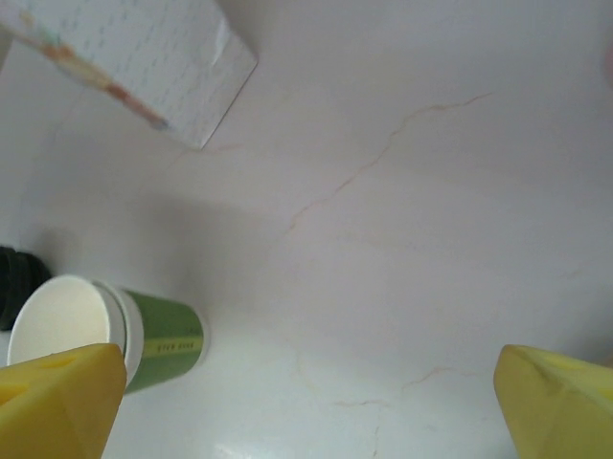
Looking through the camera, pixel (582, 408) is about 7 cm away.
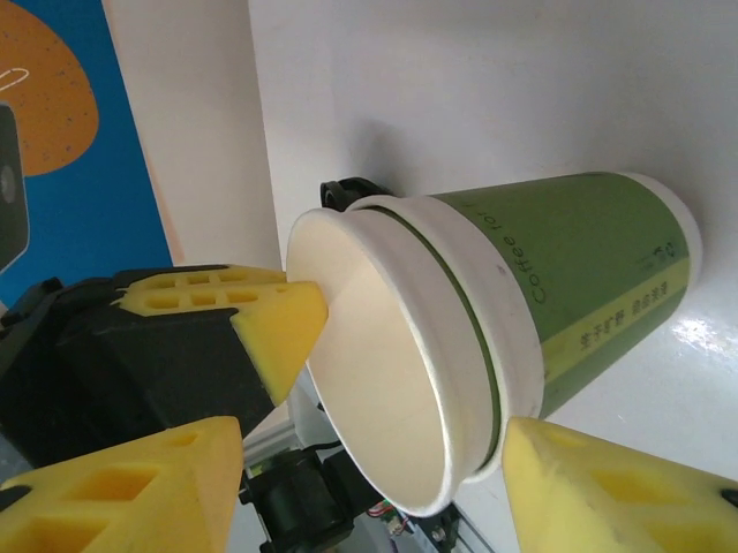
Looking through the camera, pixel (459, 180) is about 27 cm away.
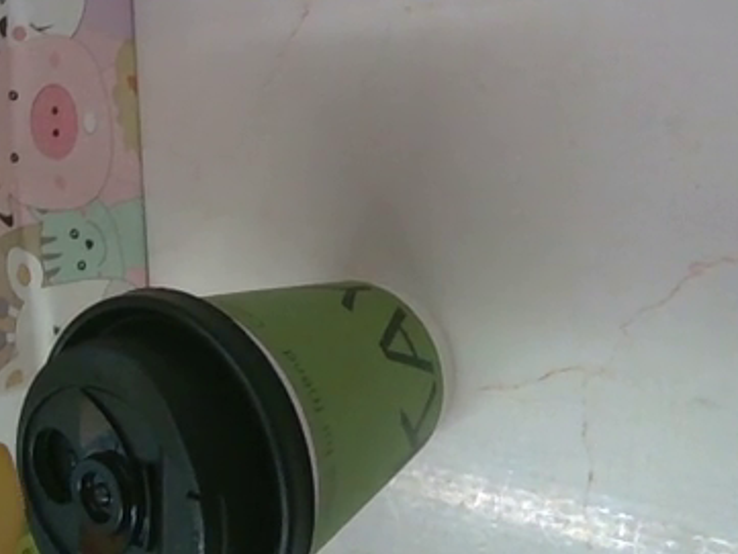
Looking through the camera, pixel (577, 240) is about 25 cm away.
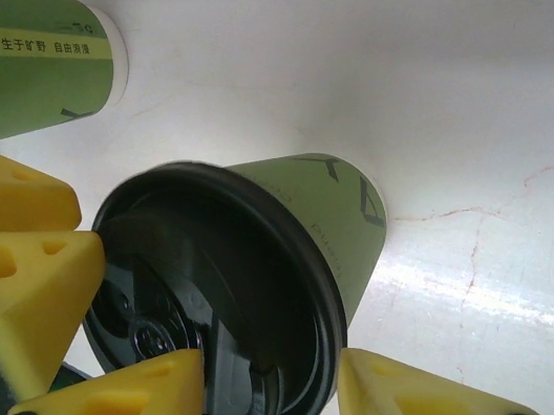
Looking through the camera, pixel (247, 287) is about 9 cm away.
